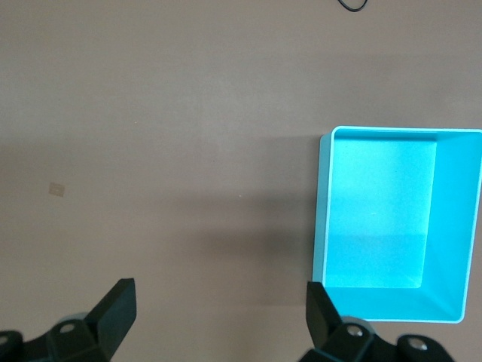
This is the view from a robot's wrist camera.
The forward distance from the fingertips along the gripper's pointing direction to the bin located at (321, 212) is 0.337 meters.
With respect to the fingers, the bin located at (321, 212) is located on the right.
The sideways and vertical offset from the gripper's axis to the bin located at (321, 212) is 0.150 meters right and 0.031 meters down.
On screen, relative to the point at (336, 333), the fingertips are higher.
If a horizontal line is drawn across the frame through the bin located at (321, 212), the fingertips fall below it.
